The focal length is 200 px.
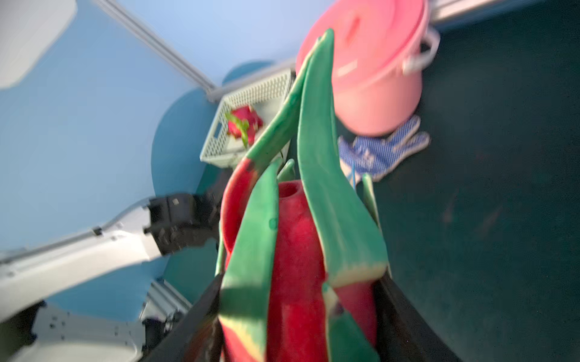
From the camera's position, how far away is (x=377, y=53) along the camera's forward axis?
0.897 feet

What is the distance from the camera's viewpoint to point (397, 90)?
33.4cm

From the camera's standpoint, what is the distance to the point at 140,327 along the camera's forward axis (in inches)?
16.90

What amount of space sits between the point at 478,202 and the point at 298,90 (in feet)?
1.17

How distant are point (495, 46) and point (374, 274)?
0.52m

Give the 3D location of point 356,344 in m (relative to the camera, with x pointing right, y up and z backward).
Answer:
(0.022, -0.052, -0.066)

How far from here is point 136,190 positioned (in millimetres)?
706

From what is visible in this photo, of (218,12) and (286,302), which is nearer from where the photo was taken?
(286,302)

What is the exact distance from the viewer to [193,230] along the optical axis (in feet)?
1.00

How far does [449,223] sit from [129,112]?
909 mm

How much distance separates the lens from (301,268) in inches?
2.79

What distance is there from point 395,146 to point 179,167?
0.77 meters

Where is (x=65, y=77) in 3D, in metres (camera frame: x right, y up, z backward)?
(-0.633, 0.250, -0.571)

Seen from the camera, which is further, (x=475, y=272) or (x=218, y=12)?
(x=218, y=12)

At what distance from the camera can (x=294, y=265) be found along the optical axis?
0.234 ft

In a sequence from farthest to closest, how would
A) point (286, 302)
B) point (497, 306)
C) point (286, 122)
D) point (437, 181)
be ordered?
point (437, 181), point (497, 306), point (286, 122), point (286, 302)

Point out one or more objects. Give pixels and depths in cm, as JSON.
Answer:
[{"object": "red dragon fruit", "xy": [294, 250], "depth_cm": 7.3}]

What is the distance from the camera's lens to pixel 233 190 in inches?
3.42
